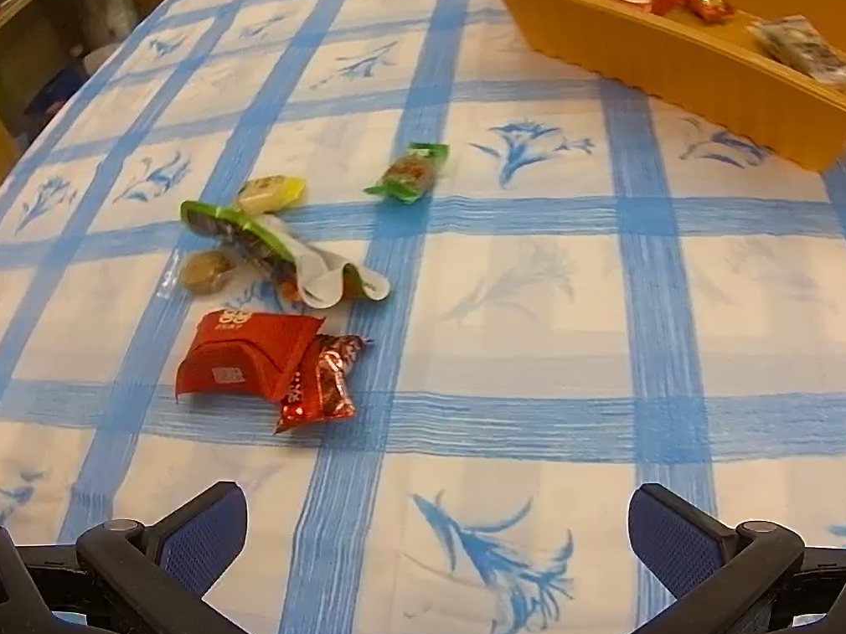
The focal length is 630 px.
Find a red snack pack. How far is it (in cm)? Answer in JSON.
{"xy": [241, 352], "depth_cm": 24.4}
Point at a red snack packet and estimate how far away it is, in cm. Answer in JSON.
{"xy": [316, 397], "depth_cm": 23.8}
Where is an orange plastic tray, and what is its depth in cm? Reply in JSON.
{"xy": [549, 12], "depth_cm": 33.4}
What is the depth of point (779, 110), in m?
0.265
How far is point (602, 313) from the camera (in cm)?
25.5
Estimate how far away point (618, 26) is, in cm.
30.1
